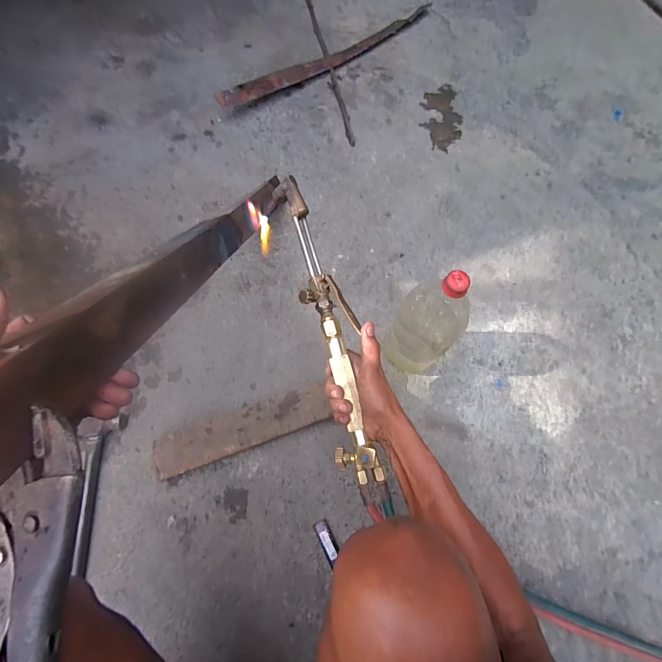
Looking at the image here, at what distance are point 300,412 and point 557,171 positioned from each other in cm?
83.3

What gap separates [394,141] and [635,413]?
0.778 m

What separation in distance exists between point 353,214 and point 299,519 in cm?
62.9

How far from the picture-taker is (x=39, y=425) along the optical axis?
203 mm

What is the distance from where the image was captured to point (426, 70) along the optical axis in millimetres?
993

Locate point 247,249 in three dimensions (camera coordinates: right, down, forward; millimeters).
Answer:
(-182, -178, 790)

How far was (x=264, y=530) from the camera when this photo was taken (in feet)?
1.954

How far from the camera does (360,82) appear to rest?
98.1cm

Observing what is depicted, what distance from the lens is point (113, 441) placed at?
0.638 meters

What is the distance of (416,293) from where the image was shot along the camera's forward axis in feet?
1.643

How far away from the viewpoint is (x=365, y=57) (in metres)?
1.006

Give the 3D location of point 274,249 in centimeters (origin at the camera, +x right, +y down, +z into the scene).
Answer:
(-12.4, -17.8, 79.3)

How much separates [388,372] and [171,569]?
1.586ft

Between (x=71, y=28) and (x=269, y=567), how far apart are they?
1424 mm

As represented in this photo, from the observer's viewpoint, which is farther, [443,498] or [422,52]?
[422,52]

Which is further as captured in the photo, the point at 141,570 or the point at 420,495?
the point at 141,570

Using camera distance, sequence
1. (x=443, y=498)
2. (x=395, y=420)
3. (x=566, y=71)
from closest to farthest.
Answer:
(x=443, y=498)
(x=395, y=420)
(x=566, y=71)

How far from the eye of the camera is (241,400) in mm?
674

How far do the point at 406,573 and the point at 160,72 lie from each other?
1243mm

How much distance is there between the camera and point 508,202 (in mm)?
844

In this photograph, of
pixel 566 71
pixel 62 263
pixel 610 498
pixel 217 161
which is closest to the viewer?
pixel 610 498

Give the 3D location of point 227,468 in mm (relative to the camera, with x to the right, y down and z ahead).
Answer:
(-179, 238, 629)

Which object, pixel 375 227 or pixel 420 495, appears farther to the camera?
pixel 375 227
